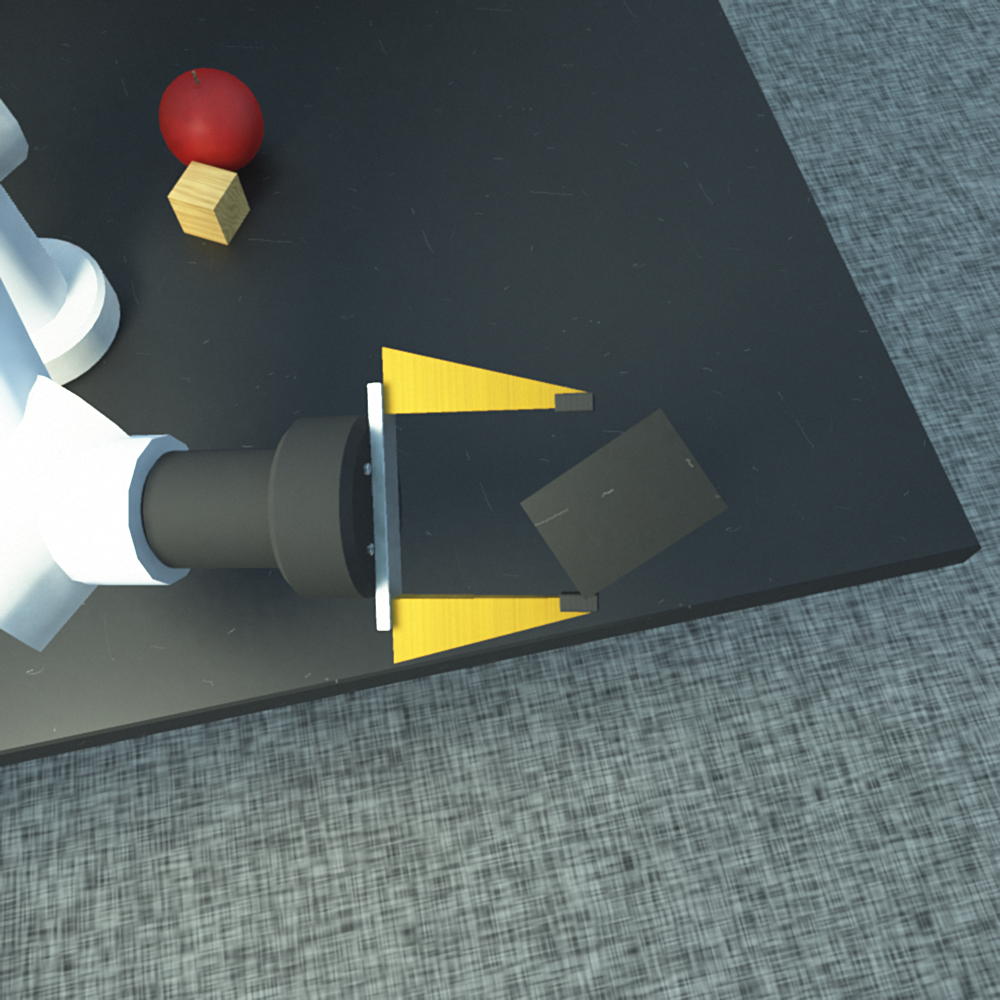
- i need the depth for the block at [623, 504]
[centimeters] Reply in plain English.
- The block at [623, 504] sits 36.0 centimetres from the camera.
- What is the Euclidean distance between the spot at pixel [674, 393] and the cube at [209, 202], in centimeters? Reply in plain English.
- From the spot at pixel [674, 393] to the cube at [209, 202] it is 36.7 centimetres.
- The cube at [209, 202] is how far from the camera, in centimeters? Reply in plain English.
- In camera coordinates, the cube at [209, 202] has a depth of 66.3 centimetres.
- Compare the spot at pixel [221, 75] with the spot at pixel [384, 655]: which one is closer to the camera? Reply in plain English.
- Between the spot at pixel [221, 75] and the spot at pixel [384, 655], the one that comes first in depth is the spot at pixel [384, 655].
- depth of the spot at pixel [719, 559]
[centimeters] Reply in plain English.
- The camera sees the spot at pixel [719, 559] at a depth of 57.8 centimetres.
